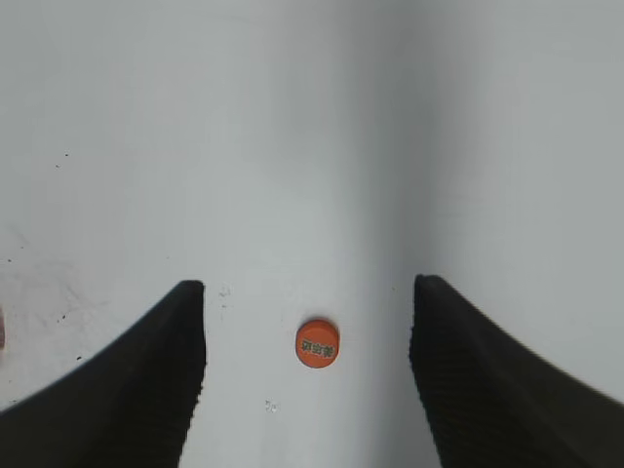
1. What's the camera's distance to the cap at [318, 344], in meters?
~0.308m.
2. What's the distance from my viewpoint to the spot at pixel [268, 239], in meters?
~0.312m.
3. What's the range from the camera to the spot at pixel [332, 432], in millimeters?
~330mm.
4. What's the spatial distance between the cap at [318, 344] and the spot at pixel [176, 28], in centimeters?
~21.6cm.
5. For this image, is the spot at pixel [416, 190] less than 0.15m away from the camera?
No.
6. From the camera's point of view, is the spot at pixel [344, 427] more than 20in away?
No.
